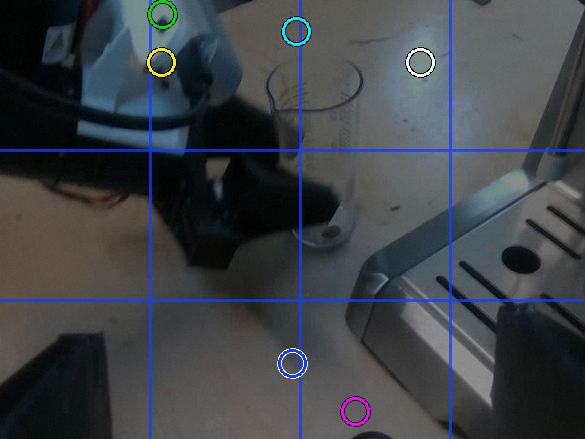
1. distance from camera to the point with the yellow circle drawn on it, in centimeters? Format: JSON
{"estimate_cm": 26.7}
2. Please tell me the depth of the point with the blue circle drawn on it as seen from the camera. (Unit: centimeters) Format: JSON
{"estimate_cm": 36.1}
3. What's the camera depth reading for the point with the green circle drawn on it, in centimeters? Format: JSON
{"estimate_cm": 26.5}
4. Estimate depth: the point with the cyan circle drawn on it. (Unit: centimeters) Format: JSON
{"estimate_cm": 59.6}
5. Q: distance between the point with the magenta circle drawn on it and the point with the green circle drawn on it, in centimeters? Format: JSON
{"estimate_cm": 21.6}
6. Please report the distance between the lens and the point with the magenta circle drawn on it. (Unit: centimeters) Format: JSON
{"estimate_cm": 33.9}
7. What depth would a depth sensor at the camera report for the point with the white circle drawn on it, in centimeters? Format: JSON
{"estimate_cm": 54.9}
